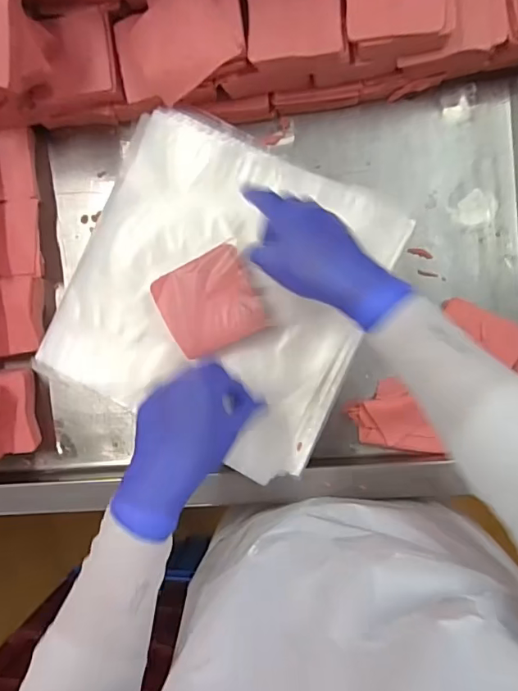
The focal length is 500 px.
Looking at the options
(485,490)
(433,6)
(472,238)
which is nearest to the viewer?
(485,490)

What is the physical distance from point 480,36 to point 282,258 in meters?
0.31

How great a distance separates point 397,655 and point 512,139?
523 mm

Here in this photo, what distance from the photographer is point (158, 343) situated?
493 millimetres

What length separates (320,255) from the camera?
407mm

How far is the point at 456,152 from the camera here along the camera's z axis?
56.3cm

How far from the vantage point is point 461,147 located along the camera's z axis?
56.1 centimetres

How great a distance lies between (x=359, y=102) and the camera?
56.2cm

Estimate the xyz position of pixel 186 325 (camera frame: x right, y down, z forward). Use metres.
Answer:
(-0.072, -0.020, 0.487)

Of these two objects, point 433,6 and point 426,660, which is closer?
point 426,660

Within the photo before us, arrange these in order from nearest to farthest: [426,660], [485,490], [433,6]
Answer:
1. [426,660]
2. [485,490]
3. [433,6]

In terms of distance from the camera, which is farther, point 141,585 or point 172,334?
point 172,334

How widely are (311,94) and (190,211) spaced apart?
0.610 ft

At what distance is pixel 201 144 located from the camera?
0.52 metres

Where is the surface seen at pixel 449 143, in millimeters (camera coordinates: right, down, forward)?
(208, -221, 563)

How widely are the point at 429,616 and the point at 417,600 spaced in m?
0.02

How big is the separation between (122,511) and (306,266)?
9.27 inches

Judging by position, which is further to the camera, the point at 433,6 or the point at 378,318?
the point at 433,6

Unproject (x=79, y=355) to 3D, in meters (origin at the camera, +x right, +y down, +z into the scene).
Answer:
(-0.191, 0.010, 0.519)

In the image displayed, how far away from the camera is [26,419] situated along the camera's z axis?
55.5 cm

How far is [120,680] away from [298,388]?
283 mm

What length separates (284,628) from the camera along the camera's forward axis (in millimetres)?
261

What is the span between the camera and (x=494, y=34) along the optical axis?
49.6 cm
